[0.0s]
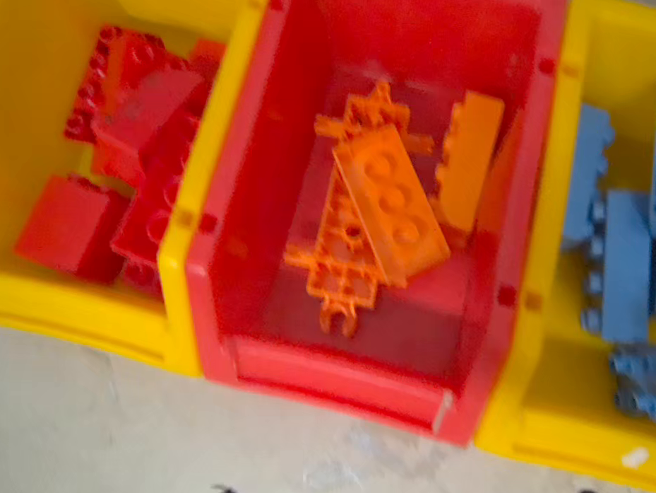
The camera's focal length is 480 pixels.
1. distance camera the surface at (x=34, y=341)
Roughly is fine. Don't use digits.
two hundred seventy-eight millimetres
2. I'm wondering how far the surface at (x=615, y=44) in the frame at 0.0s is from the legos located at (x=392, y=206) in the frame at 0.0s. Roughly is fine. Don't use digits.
one hundred seventeen millimetres
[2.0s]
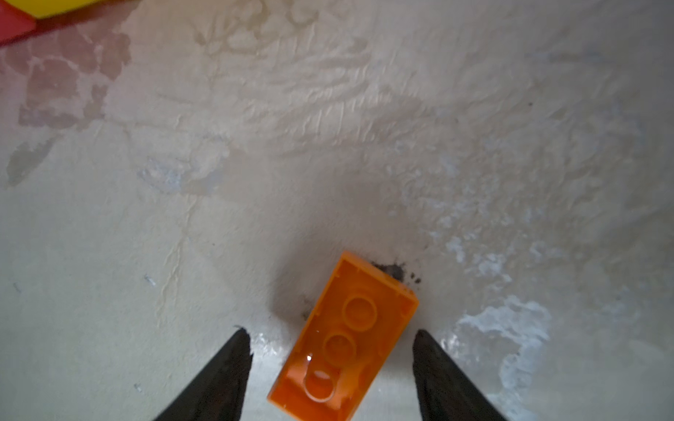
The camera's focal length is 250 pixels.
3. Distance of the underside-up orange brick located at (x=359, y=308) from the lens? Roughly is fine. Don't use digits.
ninety-five millimetres
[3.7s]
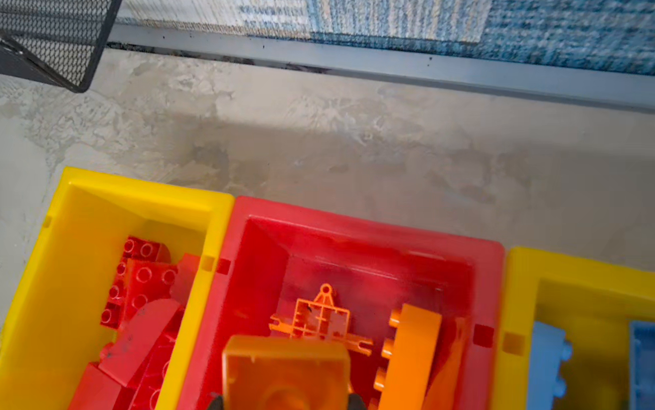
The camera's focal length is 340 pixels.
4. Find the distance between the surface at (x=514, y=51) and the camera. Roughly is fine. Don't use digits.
two hundred seventy-five millimetres
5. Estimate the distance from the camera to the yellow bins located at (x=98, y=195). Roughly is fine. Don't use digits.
two hundred two millimetres
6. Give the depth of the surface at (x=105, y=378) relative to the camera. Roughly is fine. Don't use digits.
one hundred ninety-six millimetres
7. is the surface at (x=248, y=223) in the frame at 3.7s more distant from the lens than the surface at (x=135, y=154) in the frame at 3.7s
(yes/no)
no
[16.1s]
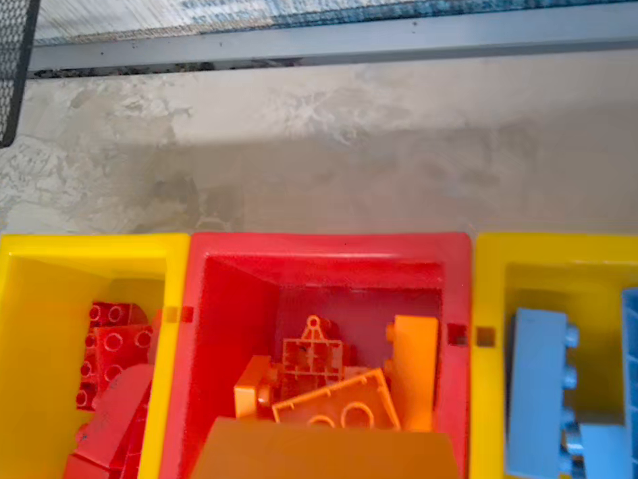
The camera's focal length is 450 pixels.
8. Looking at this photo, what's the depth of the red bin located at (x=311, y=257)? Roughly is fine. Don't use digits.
one hundred eighty-six millimetres
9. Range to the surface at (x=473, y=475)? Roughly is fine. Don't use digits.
one hundred forty-five millimetres
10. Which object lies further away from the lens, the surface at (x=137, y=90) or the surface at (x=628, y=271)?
the surface at (x=137, y=90)
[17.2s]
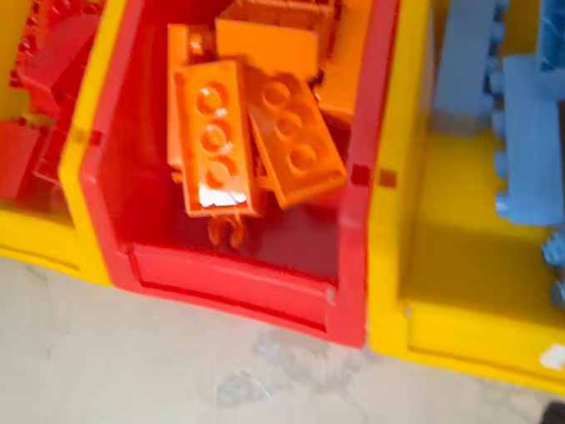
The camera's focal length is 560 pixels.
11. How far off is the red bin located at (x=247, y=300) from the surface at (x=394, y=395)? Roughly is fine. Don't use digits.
seventy-seven millimetres
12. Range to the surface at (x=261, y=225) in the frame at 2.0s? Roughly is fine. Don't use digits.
one hundred eleven millimetres
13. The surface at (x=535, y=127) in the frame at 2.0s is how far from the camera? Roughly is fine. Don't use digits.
ninety-seven millimetres
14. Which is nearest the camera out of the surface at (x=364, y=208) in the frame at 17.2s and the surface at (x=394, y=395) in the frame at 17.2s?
the surface at (x=364, y=208) in the frame at 17.2s
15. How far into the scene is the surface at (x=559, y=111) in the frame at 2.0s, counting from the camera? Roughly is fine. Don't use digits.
ninety-six millimetres
